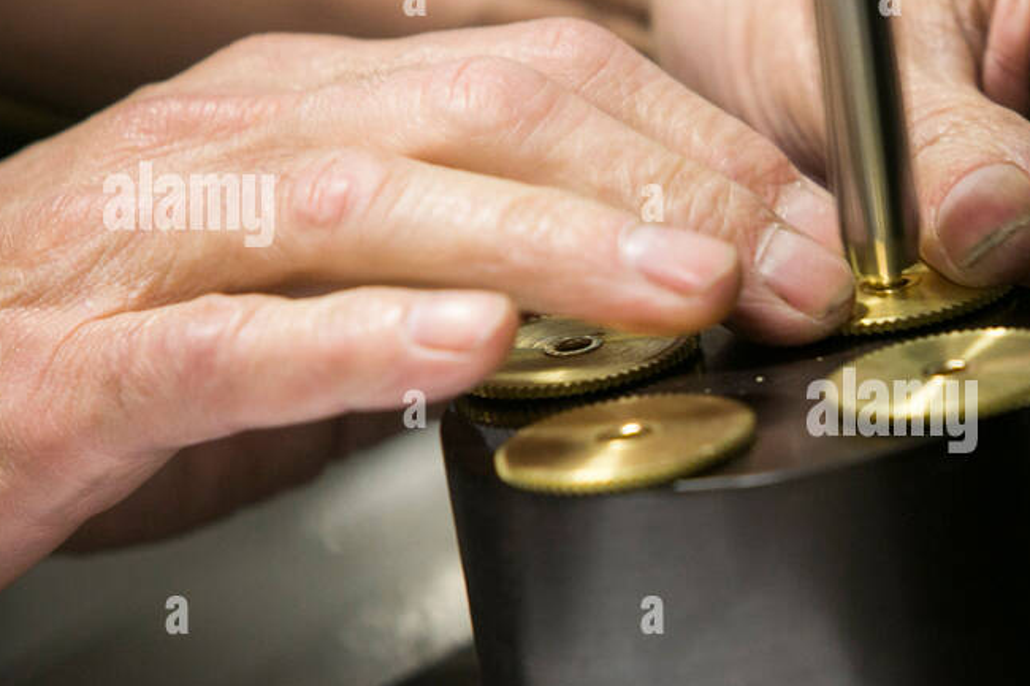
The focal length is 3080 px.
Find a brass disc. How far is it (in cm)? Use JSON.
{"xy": [625, 442], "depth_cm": 52.2}
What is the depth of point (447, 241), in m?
0.583
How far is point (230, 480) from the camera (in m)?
0.735
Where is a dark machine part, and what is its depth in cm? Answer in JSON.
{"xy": [818, 605], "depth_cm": 51.2}
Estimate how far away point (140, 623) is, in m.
0.706
